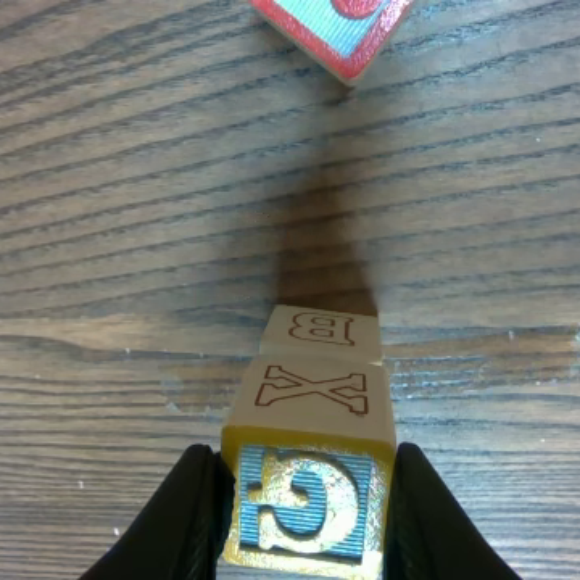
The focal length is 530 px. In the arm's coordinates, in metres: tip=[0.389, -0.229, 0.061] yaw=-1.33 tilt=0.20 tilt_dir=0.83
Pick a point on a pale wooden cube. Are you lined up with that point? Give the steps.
Pale wooden cube: pixel (306, 331)
Going straight down, the gripper lands at: (283, 476)
Gap right in the image ≈ 0.000 m
Gap up in the image ≈ 0.010 m
Image right, in the arm's axes = (cos(yaw), sin(yaw)) = (cos(-1.33), sin(-1.33)) = (0.238, -0.971)
Image up, in the arm's axes = (-sin(yaw), cos(yaw)) = (0.971, 0.238)
Move = gap right · image right + gap up · image up = 0.000 · (0.238, -0.971) + 0.010 · (0.971, 0.238) = (0.010, 0.002) m
Target = tip + move = (0.389, -0.229) + (0.010, 0.002) = (0.399, -0.227) m
Length of the move = √(0.010² + 0.002²) = 0.010 m
Lined up (within 0.02 m)? 0.010 < 0.02, so yes
